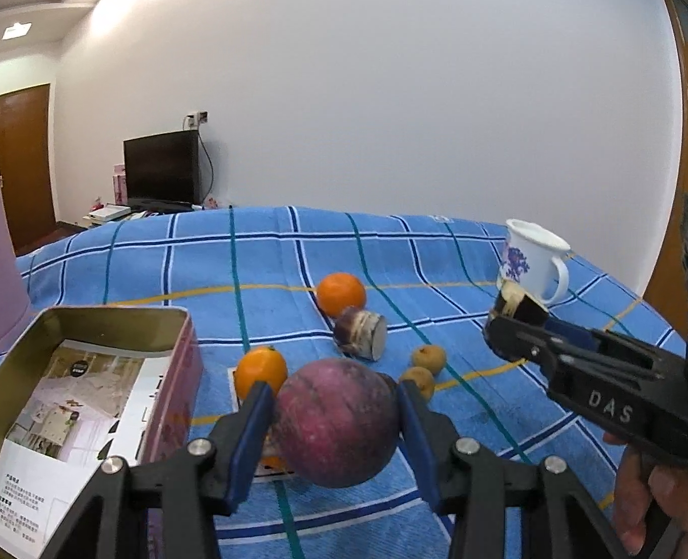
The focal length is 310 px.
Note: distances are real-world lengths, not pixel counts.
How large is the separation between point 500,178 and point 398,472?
128.0 centimetres

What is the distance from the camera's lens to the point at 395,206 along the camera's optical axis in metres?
1.344

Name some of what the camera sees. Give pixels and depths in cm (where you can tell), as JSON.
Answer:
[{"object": "round purple fruit", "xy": [338, 421], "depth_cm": 8.9}, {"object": "open pink tin", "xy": [66, 348]}]

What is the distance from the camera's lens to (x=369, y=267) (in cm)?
38.1

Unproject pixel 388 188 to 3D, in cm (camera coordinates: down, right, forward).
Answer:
(-40.6, 19.9, 132.2)

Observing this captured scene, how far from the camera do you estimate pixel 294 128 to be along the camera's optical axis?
1.358 metres

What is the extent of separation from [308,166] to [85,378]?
138.9 centimetres

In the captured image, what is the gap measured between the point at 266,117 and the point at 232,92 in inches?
11.50

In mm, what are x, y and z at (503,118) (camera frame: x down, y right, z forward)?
(-677, 653, 1023)

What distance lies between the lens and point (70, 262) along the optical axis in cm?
26.9

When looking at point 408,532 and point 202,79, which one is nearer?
point 408,532

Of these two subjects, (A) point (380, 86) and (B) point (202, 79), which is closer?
(A) point (380, 86)

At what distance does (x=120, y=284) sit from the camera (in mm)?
274

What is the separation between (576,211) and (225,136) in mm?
1779

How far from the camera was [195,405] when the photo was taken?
176 millimetres

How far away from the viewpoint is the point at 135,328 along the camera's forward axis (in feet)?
0.637

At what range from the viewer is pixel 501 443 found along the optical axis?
0.553 ft

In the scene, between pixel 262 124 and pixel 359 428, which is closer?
pixel 359 428
